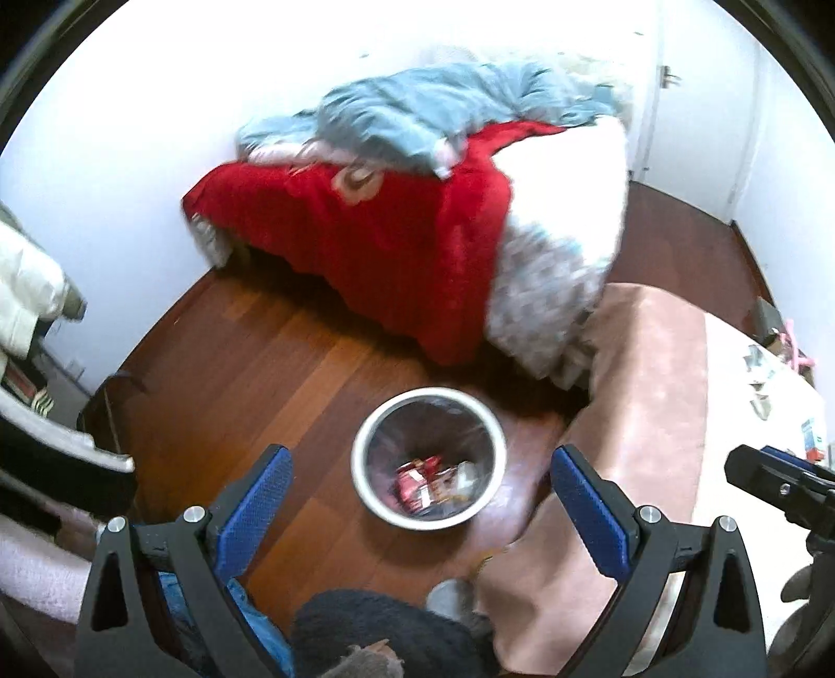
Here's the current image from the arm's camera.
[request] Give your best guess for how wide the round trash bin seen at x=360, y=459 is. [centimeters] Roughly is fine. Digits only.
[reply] 26
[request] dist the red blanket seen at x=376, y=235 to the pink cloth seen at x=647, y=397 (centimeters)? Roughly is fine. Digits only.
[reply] 63
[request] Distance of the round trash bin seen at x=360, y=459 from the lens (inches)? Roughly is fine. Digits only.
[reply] 20
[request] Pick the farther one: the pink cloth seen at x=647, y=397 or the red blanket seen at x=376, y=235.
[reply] red blanket
